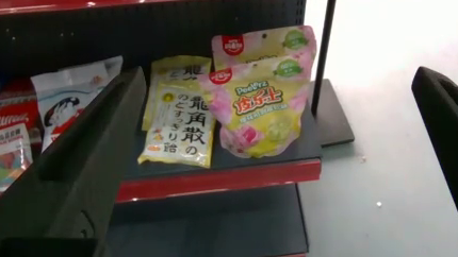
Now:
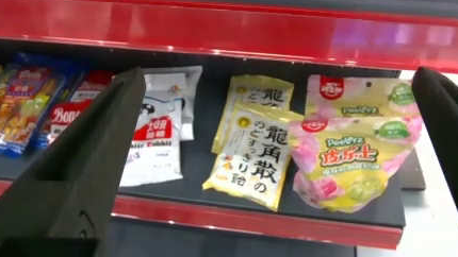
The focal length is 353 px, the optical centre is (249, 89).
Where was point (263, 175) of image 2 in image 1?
[192, 139]
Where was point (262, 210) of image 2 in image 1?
[197, 170]
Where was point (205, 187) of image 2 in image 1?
[140, 161]
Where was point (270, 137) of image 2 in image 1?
[194, 106]
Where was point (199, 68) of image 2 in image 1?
[119, 58]
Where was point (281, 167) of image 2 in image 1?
[208, 129]
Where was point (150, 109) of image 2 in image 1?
[75, 102]
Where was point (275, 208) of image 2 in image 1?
[208, 166]
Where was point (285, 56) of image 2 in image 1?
out of view
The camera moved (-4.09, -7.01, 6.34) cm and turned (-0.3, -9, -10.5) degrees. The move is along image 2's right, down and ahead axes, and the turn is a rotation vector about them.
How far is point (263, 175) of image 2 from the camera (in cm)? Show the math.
Match in image 1: (192, 139)
Lens distortion: small
Corrected for the turn = (192, 139) rotated by (0.3, 9, 10.5) degrees = (240, 130)
Disparity in y = 130 − 175 = -45 px
Pixels from centre = 130 − 89 = 41 px
Depth = (focal length × move down − pixels from centre × move ahead) ÷ disparity = (353 × (-7.01) − 41 × 6.34) ÷ (-45) = (-2474.53 − 259.94) ÷ (-45) = -2734.47 ÷ (-45) = 60.8 cm
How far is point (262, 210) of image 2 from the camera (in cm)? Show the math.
Match in image 1: (197, 170)
Lens distortion: small
Corrected for the turn = (197, 170) rotated by (0.3, 9, 10.5) degrees = (239, 161)
Disparity in y = 161 − 210 = -49 px
Pixels from centre = 161 − 89 = 72 px
Depth = (focal length × move down − pixels from centre × move ahead) ÷ disparity = (353 × (-7.01) − 72 × 6.34) ÷ (-49) = (-2474.53 − 456.48) ÷ (-49) = -2931.01 ÷ (-49) = 59.8 cm
